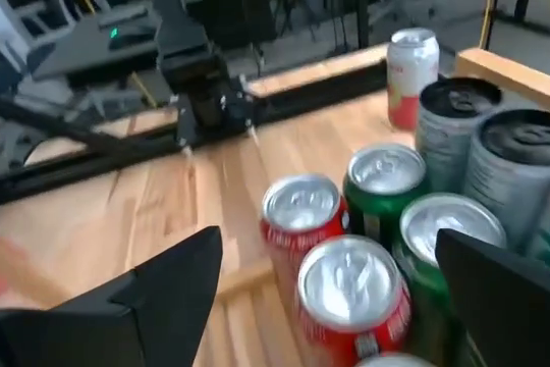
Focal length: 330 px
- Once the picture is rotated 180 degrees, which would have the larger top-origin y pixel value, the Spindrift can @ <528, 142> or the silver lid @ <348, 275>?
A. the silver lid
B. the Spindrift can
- B
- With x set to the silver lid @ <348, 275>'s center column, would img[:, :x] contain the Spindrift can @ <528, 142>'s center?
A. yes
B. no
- B
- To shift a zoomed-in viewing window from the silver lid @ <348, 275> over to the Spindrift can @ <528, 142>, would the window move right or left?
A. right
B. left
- A
